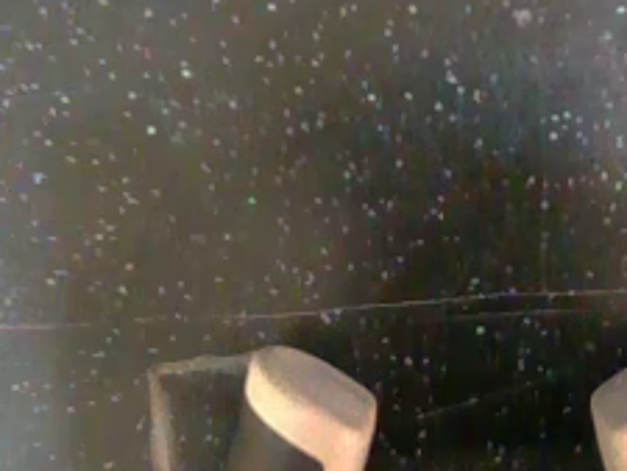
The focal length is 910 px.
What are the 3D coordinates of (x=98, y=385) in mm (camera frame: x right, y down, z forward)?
(-21, 15, 93)

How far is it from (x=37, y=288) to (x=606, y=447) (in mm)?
57

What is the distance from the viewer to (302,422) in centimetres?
7.9

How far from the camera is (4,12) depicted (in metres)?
0.09

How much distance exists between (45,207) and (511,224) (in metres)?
0.04

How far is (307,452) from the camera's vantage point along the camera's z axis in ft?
0.26

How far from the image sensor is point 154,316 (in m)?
0.09

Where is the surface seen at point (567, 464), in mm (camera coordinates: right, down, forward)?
(26, 23, 88)

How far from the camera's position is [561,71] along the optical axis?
0.279 feet

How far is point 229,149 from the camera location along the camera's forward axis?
0.294 feet

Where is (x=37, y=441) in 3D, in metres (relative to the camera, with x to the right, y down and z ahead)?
(-0.027, 0.021, 0.095)

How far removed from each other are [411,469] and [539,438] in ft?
0.04

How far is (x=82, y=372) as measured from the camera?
0.306 feet

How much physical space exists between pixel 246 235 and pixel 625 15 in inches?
1.64

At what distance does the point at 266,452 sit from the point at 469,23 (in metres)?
0.04

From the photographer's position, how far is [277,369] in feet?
0.28

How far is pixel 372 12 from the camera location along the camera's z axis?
0.285ft
